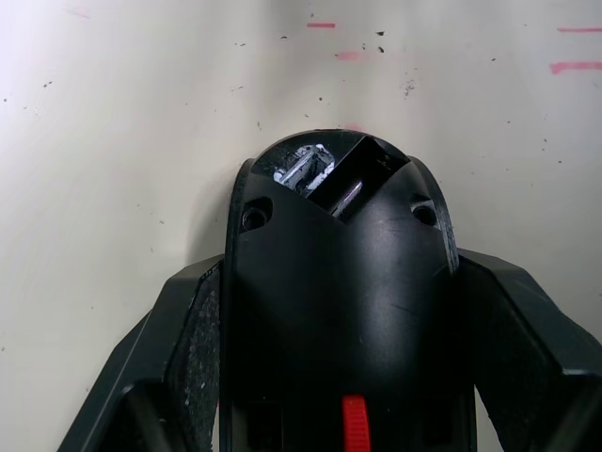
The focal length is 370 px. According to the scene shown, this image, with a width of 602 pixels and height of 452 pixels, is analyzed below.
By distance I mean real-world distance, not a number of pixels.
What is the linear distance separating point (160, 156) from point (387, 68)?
9.4cm

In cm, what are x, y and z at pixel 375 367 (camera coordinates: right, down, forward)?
(1.5, 3.0, 7.6)

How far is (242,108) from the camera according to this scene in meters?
0.140

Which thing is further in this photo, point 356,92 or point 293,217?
point 356,92

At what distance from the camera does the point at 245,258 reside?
3.41 inches

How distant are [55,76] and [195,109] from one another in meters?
0.063

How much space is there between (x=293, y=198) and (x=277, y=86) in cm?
7.1

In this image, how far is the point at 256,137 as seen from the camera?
13.4 cm

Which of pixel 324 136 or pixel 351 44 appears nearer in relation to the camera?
pixel 324 136

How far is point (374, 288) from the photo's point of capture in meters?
0.083

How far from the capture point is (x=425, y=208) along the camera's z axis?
0.308ft

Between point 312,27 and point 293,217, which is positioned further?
point 312,27

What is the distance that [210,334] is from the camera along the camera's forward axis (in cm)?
7.4

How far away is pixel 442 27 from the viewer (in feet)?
0.509

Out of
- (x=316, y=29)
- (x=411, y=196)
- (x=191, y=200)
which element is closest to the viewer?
(x=411, y=196)

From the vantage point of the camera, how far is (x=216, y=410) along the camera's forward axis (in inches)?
3.03

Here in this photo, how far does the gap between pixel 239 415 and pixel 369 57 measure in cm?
13.6

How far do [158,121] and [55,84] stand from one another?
0.163 ft

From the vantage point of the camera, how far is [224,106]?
14.0 centimetres

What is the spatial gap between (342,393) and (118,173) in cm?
10.5

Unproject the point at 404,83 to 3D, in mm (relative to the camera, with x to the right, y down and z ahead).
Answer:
(40, -55, 143)

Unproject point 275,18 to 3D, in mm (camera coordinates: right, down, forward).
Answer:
(-12, -90, 159)

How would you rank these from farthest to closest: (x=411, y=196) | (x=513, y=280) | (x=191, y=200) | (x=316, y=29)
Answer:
(x=316, y=29) → (x=191, y=200) → (x=411, y=196) → (x=513, y=280)
